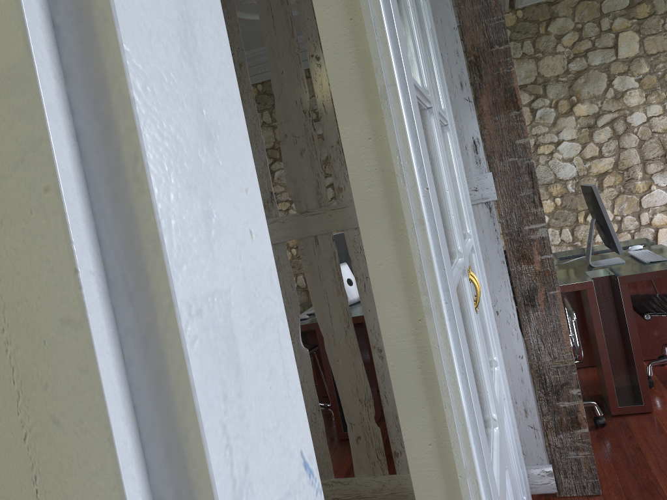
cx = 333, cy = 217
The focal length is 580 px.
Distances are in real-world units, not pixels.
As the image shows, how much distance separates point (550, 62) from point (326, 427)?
353cm

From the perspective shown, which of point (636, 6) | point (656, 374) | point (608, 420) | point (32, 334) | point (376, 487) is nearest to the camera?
point (32, 334)

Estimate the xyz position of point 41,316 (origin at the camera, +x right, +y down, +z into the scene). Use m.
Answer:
(-0.10, 0.03, 0.20)

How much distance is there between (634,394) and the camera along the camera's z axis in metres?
3.18

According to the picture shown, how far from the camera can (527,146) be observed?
236 cm

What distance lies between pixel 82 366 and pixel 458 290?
1234 mm

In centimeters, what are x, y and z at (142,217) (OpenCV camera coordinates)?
(-7, 0, 20)

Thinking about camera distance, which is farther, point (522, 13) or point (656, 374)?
point (522, 13)

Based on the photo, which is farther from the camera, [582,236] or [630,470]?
[582,236]

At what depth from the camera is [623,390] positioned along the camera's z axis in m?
3.26

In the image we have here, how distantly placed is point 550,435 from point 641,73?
3589mm

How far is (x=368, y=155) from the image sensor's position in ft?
3.26

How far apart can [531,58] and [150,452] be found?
5.34m

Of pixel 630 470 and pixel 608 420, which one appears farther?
pixel 608 420

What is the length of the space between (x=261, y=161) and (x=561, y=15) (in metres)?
3.51

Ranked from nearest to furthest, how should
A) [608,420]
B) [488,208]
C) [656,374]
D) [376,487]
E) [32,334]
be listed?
[32,334]
[488,208]
[376,487]
[608,420]
[656,374]

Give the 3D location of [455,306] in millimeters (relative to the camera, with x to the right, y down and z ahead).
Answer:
(214, 156, 1011)

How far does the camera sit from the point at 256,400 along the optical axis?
24cm

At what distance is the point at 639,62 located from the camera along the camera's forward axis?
4.79 meters

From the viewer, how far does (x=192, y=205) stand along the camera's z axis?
22cm

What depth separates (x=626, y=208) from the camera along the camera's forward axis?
193 inches

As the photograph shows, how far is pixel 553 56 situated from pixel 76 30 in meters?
5.33

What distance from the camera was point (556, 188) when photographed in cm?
503
